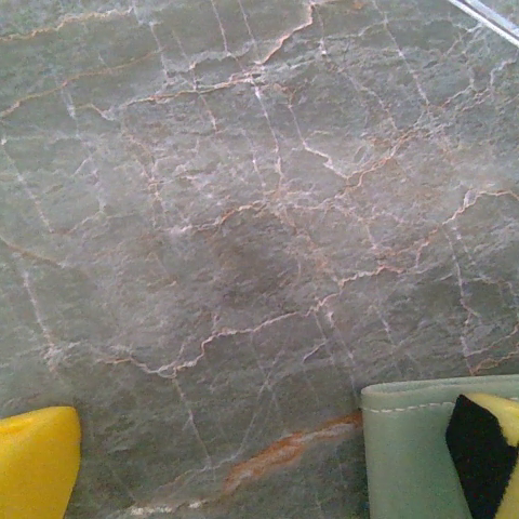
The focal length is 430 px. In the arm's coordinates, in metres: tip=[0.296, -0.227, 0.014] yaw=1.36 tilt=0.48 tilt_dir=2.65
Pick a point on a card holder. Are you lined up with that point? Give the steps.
Card holder: at (407, 454)
Going straight down, the gripper lands at: (263, 409)
Error right in the picture ≈ 0.031 m
Error up in the picture ≈ -0.009 m
Picture right, in the arm's axes = (cos(yaw), sin(yaw)) = (cos(1.36), sin(1.36)) = (0.209, 0.978)
Picture up, in the arm's axes = (-sin(yaw), cos(yaw)) = (-0.978, 0.209)
Move = error right * picture right + error up * picture up = 0.031 * (0.209, 0.978) + (-0.009) * (-0.978, 0.209) = (0.015, 0.028) m
Goal = tip + move = (0.296, -0.227) + (0.015, 0.028) = (0.311, -0.199) m
Distance to move = sqrt(0.015^2 + 0.028^2) = 0.032 m
Lined up (within 0.02 m)? 0.032 >= 0.02, so no
